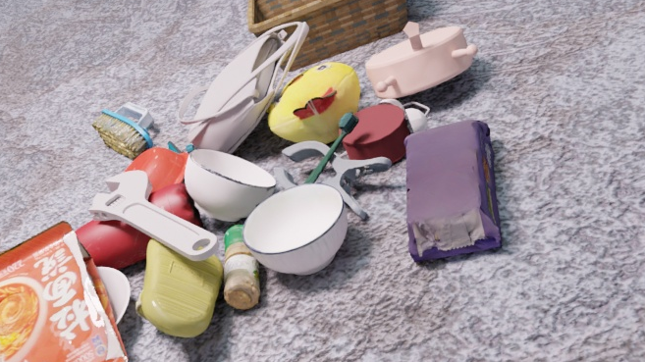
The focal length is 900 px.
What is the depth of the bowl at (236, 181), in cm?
111.6
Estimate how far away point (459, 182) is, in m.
0.940
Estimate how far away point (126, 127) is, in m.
1.378
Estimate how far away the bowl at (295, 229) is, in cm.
99.1
